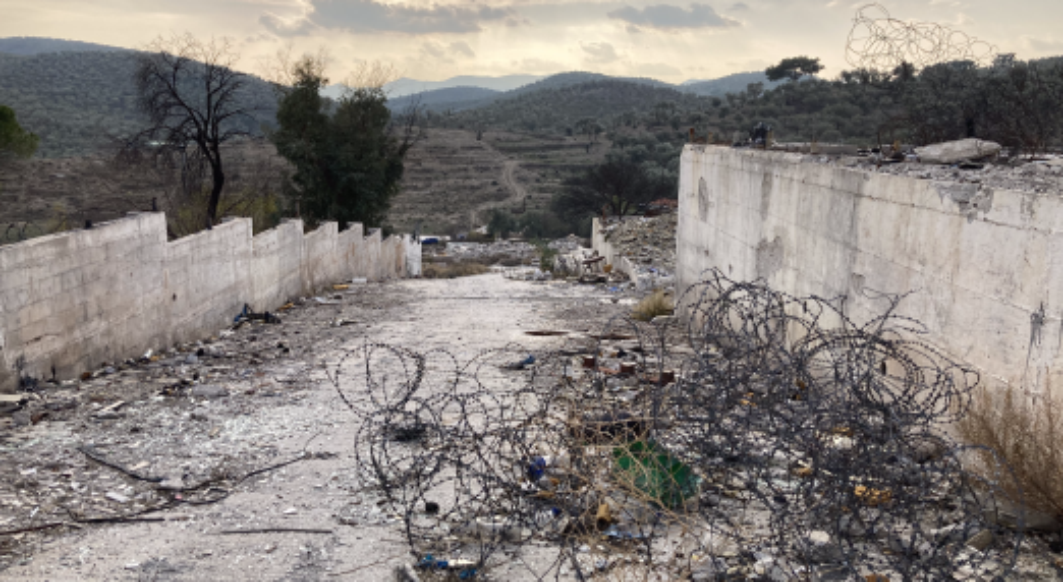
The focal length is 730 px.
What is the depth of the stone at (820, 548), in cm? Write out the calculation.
Opposite edges: (805, 548), (841, 548)
Real span ≈ 20.7 cm
Span in the image = 841 − 805 = 36 px
Distance = focal length × real span / span in the image = 730 × 20.7 / 36 = 419.8 cm
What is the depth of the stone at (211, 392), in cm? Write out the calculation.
Opposite edges: (190, 391), (228, 391)
Real span ≈ 40.3 cm
Span in the image = 228 − 190 = 38 px
Distance = focal length × real span / span in the image = 730 × 40.3 / 38 = 774.2 cm
